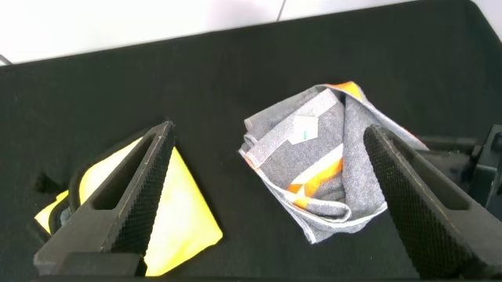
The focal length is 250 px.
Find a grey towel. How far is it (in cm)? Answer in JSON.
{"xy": [302, 150], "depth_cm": 32.3}
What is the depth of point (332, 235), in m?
0.34
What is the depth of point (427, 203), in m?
0.07
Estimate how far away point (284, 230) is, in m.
0.33
